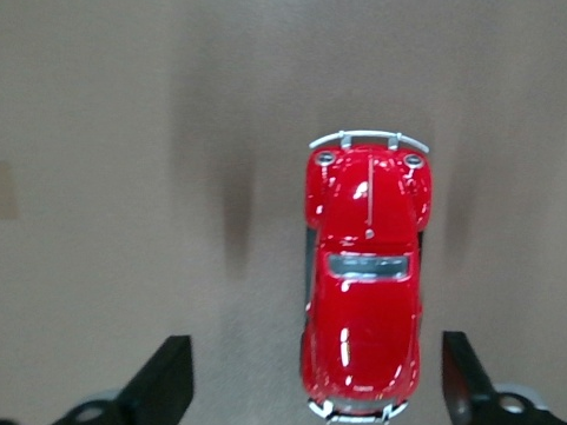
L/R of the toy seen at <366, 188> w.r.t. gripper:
Right
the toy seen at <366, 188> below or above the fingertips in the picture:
Above
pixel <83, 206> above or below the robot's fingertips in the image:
Above
